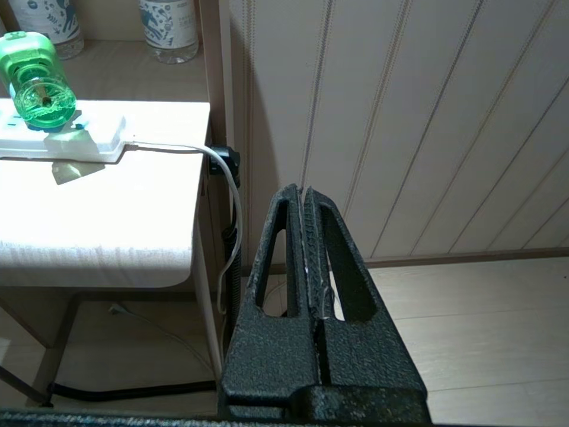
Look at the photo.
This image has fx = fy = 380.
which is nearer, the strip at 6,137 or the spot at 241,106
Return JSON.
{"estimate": "strip at 6,137"}
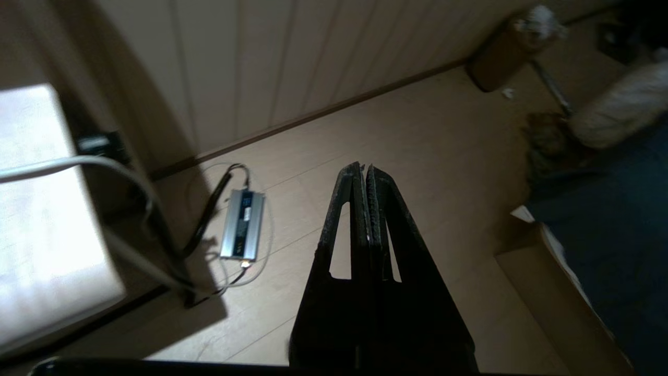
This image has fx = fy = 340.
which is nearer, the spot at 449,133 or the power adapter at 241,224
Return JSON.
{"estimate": "power adapter at 241,224"}
